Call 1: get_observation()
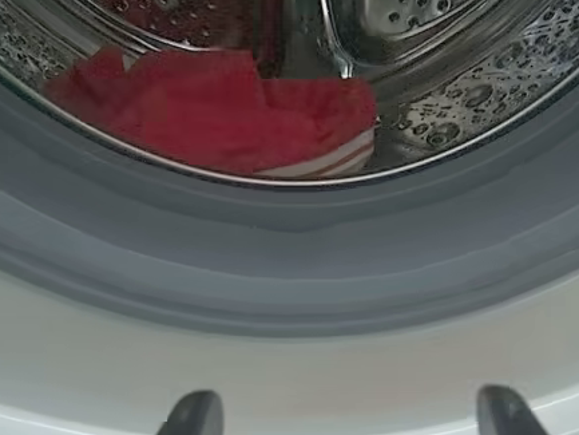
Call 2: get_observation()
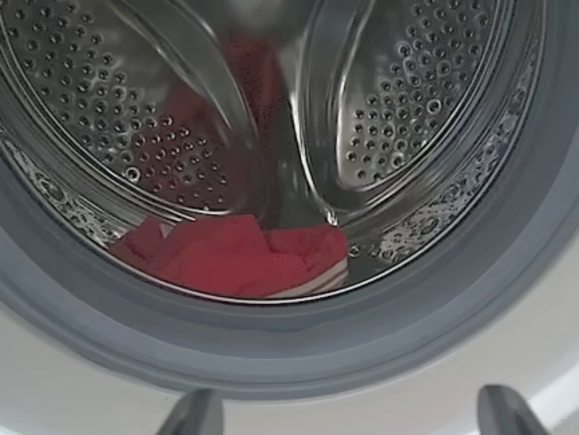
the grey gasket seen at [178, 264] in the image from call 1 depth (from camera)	25.0 centimeters.
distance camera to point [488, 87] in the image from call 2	34.3 centimeters.
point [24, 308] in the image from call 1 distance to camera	24.9 centimeters.
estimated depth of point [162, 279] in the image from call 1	25.1 centimeters.
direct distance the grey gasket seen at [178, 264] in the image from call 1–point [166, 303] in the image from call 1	1.7 centimeters.
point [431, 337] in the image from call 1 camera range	26.1 centimeters.
